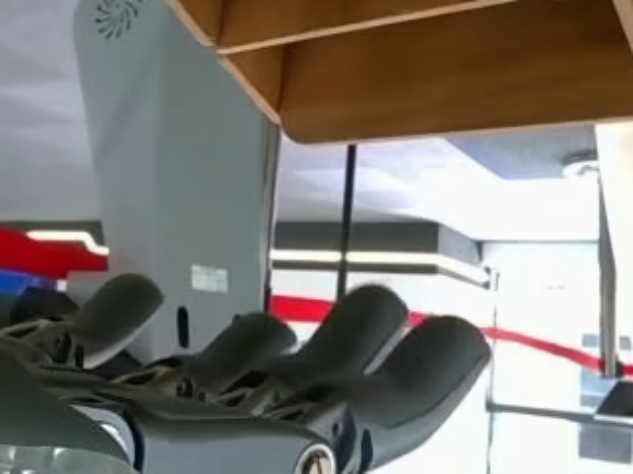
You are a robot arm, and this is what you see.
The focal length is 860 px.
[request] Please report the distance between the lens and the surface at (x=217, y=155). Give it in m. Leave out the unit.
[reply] 0.859
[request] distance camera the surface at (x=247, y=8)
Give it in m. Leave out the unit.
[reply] 0.193
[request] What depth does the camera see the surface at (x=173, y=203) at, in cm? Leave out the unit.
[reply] 84.0
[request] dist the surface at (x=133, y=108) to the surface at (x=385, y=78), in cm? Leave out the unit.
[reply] 68.1
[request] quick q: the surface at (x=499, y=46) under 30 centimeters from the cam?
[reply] Yes.
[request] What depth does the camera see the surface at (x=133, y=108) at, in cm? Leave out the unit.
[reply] 84.2
